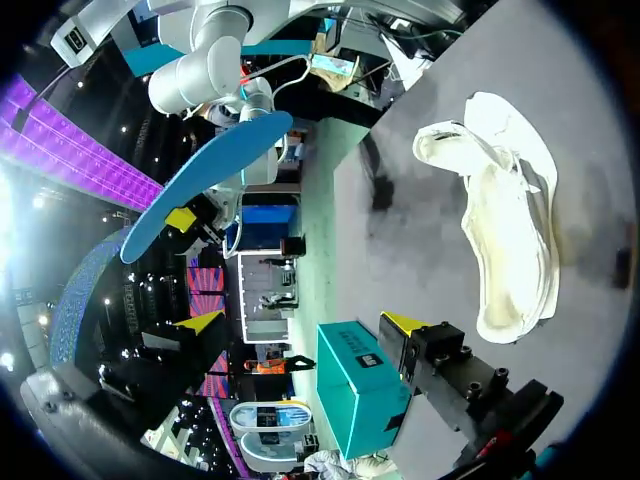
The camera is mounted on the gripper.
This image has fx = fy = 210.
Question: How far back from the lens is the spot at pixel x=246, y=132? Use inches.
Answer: About 7.2 in.

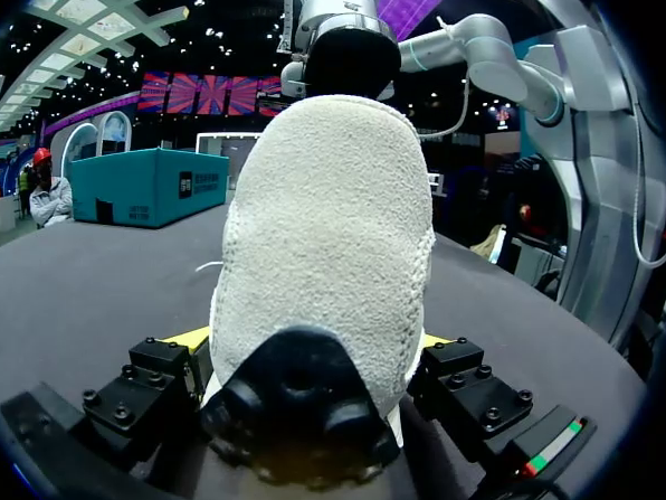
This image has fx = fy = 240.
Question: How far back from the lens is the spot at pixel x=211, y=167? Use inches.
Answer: About 20.6 in.

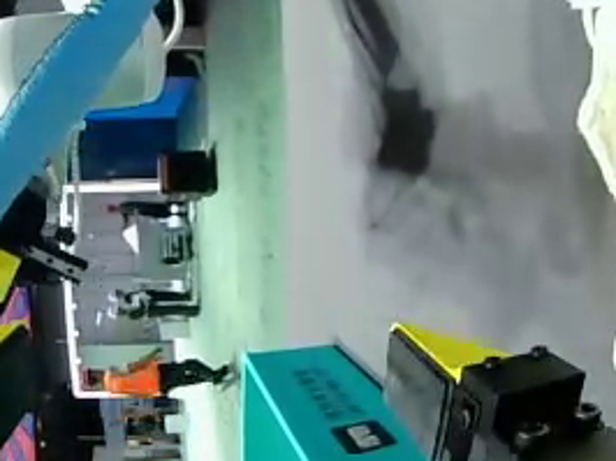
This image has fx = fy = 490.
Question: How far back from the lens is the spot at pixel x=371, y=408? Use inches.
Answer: About 21.9 in.

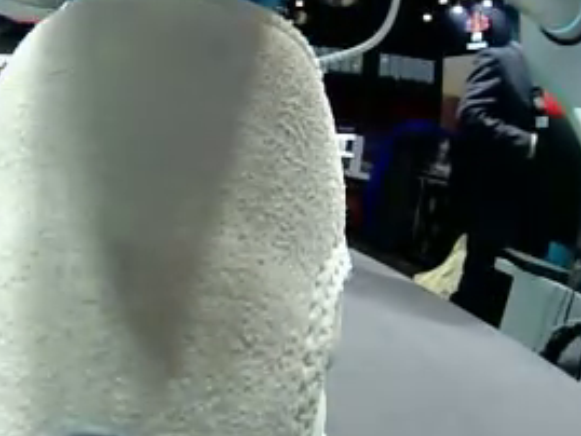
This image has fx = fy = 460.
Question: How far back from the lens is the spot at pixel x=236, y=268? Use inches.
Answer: About 2.6 in.

